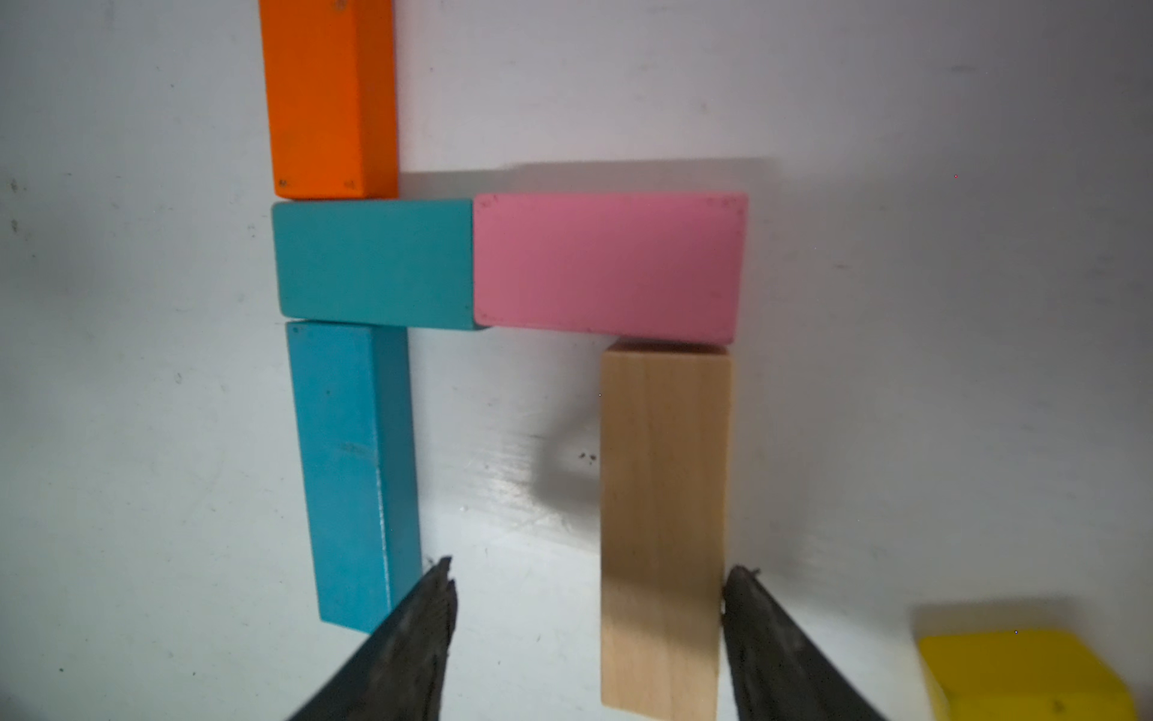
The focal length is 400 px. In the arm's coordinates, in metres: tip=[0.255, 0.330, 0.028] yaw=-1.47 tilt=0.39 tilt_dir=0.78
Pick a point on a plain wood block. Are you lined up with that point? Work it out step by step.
Plain wood block: at (664, 498)
Where the gripper would land: (600, 582)
Error right in the picture ≈ 0.014 m
Error up in the picture ≈ 0.023 m
Picture right, in the arm's axes = (cos(yaw), sin(yaw)) = (cos(-1.47), sin(-1.47)) = (0.101, -0.995)
Picture up, in the arm's axes = (-sin(yaw), cos(yaw)) = (0.995, 0.101)
Move = error right × picture right + error up × picture up = 0.014 × (0.101, -0.995) + 0.023 × (0.995, 0.101) = (0.024, -0.012) m
New position = tip + move = (0.255, 0.330) + (0.024, -0.012) = (0.279, 0.318) m
Length of the move = √(0.024² + (-0.012)²) = 0.027 m
Lined up (within 0.02 m)? 0.027 ≥ 0.02, so no
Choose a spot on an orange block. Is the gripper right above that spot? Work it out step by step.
Orange block: at (331, 93)
Where the gripper would land: (600, 582)
Error right in the picture ≈ -0.068 m
Error up in the picture ≈ 0.109 m
Picture right, in the arm's axes = (cos(yaw), sin(yaw)) = (cos(-1.47), sin(-1.47)) = (0.101, -0.995)
Picture up, in the arm's axes = (-sin(yaw), cos(yaw)) = (0.995, 0.101)
Move = error right × picture right + error up × picture up = -0.068 × (0.101, -0.995) + 0.109 × (0.995, 0.101) = (0.102, 0.079) m
New position = tip + move = (0.255, 0.330) + (0.102, 0.079) = (0.357, 0.409) m
Length of the move = √(0.102² + 0.079²) = 0.129 m
Lined up (within 0.02 m)? 0.129 ≥ 0.02, so no
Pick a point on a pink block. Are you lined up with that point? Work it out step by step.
Pink block: at (610, 265)
Where the gripper would land: (600, 582)
Error right in the picture ≈ 0.000 m
Error up in the picture ≈ 0.070 m
Picture right, in the arm's axes = (cos(yaw), sin(yaw)) = (cos(-1.47), sin(-1.47)) = (0.101, -0.995)
Picture up, in the arm's axes = (-sin(yaw), cos(yaw)) = (0.995, 0.101)
Move = error right × picture right + error up × picture up = 0.000 × (0.101, -0.995) + 0.070 × (0.995, 0.101) = (0.070, 0.007) m
New position = tip + move = (0.255, 0.330) + (0.070, 0.007) = (0.325, 0.337) m
Length of the move = √(0.070² + 0.007²) = 0.070 m
Lined up (within 0.02 m)? 0.070 ≥ 0.02, so no
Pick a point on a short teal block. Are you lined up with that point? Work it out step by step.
Short teal block: at (375, 262)
Where the gripper would land: (600, 582)
Error right in the picture ≈ -0.059 m
Error up in the picture ≈ 0.071 m
Picture right, in the arm's axes = (cos(yaw), sin(yaw)) = (cos(-1.47), sin(-1.47)) = (0.101, -0.995)
Picture up, in the arm's axes = (-sin(yaw), cos(yaw)) = (0.995, 0.101)
Move = error right × picture right + error up × picture up = -0.059 × (0.101, -0.995) + 0.071 × (0.995, 0.101) = (0.065, 0.066) m
New position = tip + move = (0.255, 0.330) + (0.065, 0.066) = (0.320, 0.396) m
Length of the move = √(0.065² + 0.066²) = 0.093 m
Lined up (within 0.02 m)? 0.093 ≥ 0.02, so no
